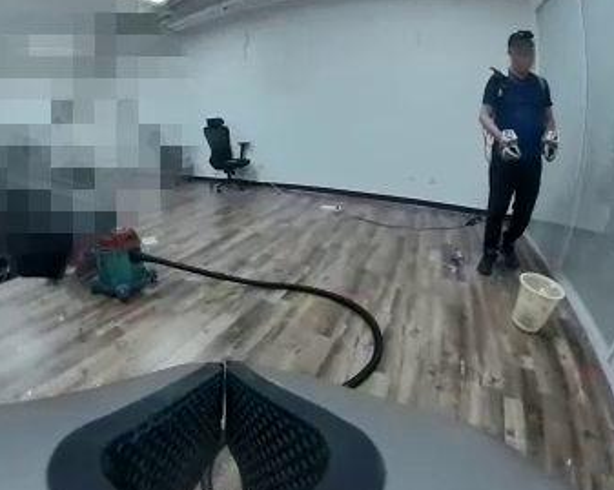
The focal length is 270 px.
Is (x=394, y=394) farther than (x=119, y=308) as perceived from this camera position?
No

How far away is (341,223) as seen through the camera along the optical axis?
2792 millimetres

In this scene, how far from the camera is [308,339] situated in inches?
51.48

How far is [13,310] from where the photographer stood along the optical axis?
109.3 cm

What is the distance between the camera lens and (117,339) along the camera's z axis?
1115 millimetres

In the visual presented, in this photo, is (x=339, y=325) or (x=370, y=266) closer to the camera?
(x=339, y=325)

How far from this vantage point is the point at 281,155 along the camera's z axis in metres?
3.825

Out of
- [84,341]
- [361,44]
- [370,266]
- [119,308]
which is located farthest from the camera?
[361,44]

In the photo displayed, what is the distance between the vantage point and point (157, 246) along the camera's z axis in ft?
6.970

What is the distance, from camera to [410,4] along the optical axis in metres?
2.585

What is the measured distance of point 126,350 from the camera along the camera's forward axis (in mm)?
1068

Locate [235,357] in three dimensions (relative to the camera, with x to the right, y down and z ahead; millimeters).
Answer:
(-294, 502, 1148)

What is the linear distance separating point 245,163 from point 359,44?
220.2 cm

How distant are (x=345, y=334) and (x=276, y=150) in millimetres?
3098

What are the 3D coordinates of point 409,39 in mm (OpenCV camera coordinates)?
(1274, -2263, 2752)

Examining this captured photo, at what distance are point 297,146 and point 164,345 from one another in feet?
10.425

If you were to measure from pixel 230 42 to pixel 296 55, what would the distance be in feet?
3.619

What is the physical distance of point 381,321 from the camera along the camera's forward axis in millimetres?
1469

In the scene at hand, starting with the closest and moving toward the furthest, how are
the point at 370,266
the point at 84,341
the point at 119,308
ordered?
1. the point at 84,341
2. the point at 119,308
3. the point at 370,266

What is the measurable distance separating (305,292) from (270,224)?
1162mm

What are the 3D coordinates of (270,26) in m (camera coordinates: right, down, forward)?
(-0.332, -2.952, 3.160)

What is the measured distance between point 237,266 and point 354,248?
94.4cm

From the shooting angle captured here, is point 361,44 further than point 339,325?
Yes
